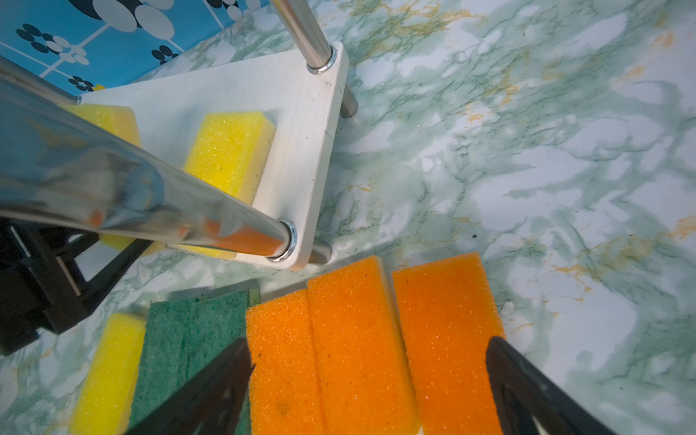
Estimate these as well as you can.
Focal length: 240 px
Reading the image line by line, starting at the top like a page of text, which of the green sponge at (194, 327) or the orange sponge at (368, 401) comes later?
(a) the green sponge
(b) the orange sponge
(b) the orange sponge
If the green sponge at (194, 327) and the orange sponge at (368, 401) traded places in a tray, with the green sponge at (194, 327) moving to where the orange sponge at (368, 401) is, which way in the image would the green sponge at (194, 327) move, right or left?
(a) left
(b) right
(b) right
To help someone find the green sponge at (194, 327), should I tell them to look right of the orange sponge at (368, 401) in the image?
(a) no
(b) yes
(a) no
